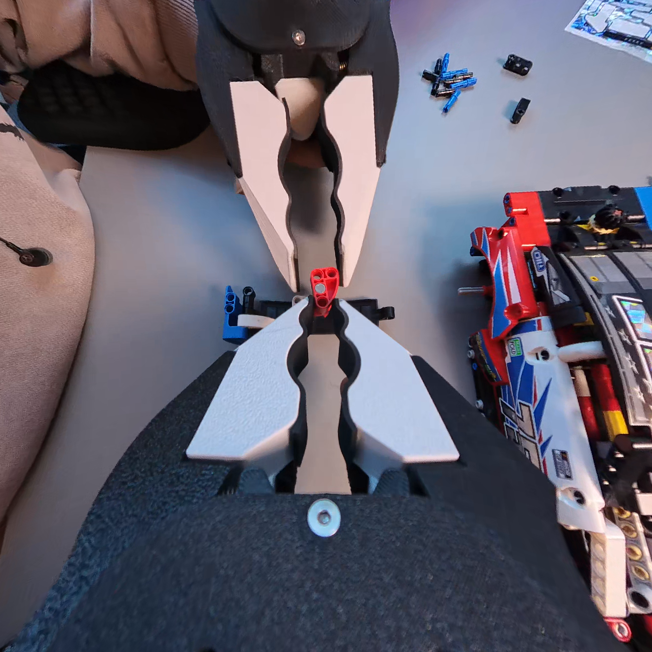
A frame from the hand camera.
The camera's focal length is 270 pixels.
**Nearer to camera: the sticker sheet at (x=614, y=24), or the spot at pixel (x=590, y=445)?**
the spot at pixel (x=590, y=445)

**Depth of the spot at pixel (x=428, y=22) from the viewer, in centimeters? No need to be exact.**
28 centimeters

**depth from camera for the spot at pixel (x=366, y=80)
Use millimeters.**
133 millimeters

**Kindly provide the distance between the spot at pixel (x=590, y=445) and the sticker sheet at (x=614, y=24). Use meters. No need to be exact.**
0.40 meters

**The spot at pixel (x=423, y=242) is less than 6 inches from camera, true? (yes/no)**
no

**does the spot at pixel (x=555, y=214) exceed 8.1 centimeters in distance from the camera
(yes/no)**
yes

